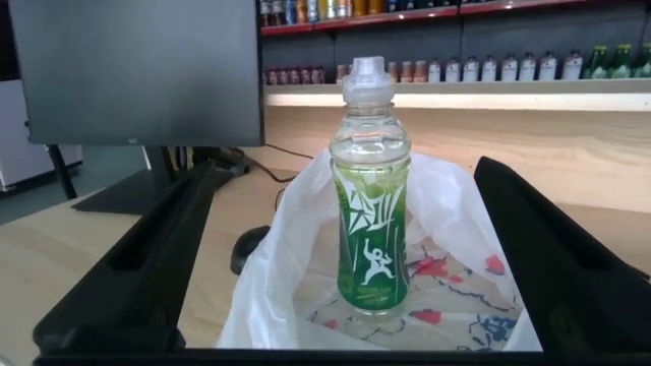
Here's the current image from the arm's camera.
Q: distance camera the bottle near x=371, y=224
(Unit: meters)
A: 0.255 m.
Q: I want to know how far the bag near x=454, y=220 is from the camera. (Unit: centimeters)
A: 38.4 cm.
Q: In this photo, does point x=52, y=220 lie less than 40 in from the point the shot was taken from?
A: Yes.
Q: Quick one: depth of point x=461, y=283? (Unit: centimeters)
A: 35.5 cm.
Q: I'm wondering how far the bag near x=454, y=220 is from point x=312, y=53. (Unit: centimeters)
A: 199.6 cm.
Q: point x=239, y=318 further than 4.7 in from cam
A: Yes.
